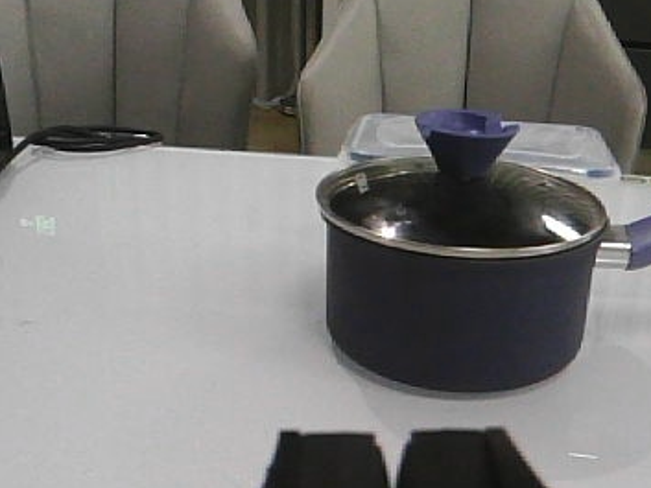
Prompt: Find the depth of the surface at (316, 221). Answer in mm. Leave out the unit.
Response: 750

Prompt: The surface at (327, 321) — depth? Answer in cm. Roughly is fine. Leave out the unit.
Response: 57

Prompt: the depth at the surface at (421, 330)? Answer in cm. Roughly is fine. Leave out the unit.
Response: 49

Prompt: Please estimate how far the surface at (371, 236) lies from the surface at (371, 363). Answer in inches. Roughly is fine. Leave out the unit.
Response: 3

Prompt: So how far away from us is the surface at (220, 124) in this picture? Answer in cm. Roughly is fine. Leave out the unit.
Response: 149

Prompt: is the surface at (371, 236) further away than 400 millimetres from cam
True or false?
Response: True

